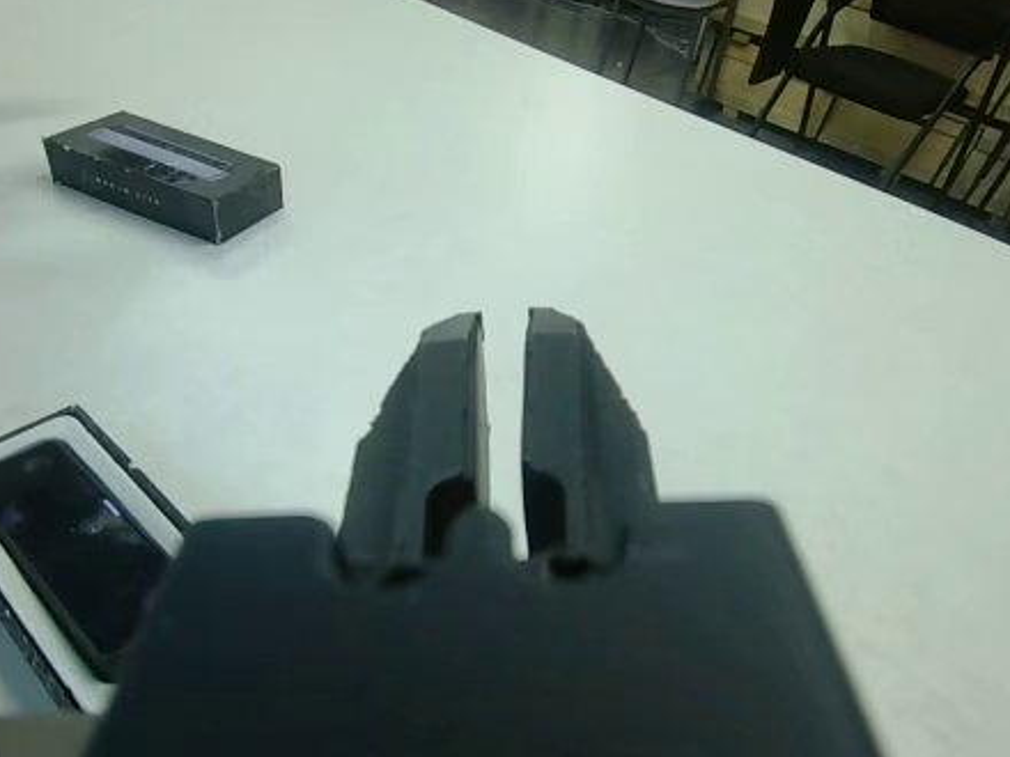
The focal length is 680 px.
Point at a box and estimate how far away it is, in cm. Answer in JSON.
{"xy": [198, 189], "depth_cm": 35.0}
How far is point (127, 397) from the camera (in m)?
0.269
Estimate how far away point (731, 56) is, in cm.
262.9
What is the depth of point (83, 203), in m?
0.370
